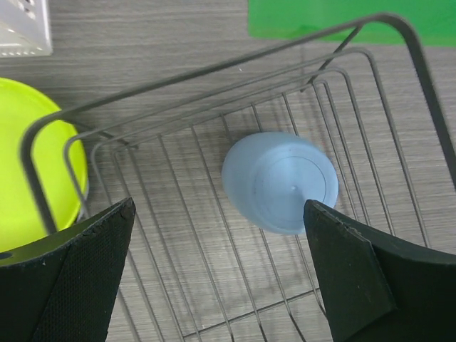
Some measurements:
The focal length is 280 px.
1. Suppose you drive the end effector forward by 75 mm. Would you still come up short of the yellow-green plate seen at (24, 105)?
yes
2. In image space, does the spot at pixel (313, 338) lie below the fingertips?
yes
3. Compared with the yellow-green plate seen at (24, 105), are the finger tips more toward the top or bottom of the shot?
bottom
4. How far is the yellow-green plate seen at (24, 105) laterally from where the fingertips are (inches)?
left by 7.0
